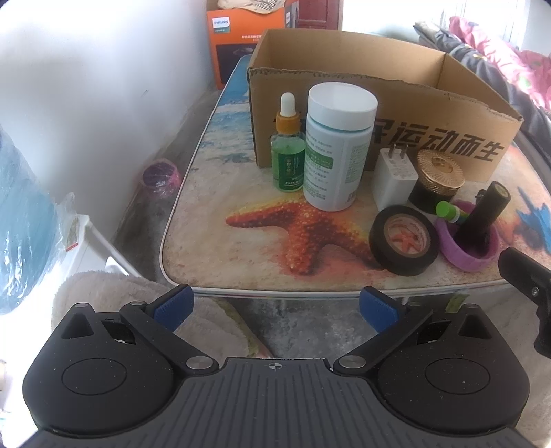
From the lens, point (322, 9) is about 54.6 in away.
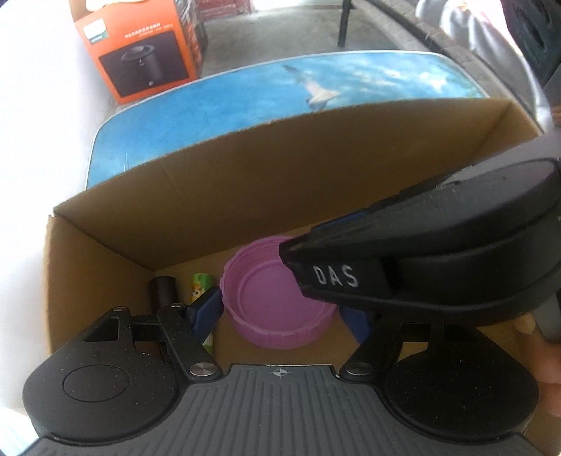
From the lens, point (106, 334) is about 2.8 in away.
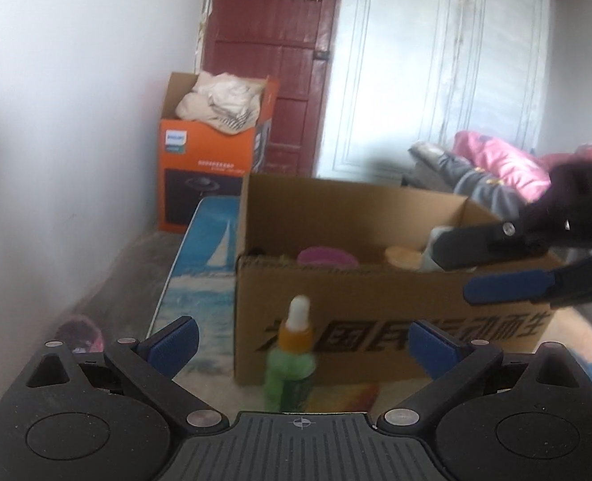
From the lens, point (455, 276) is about 7.9 in away.
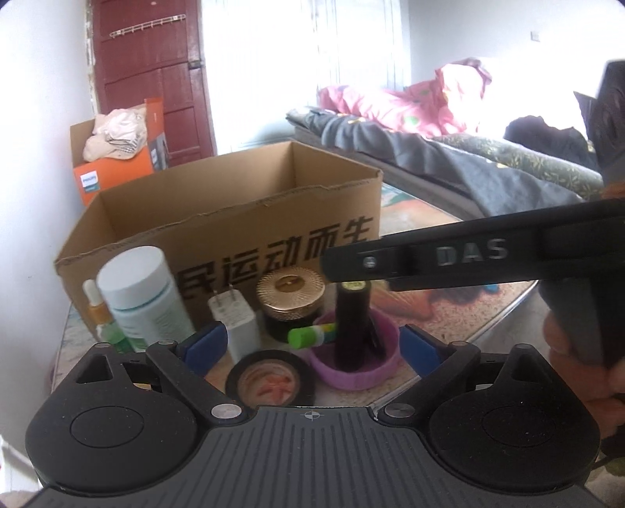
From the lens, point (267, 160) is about 16.2 in away.
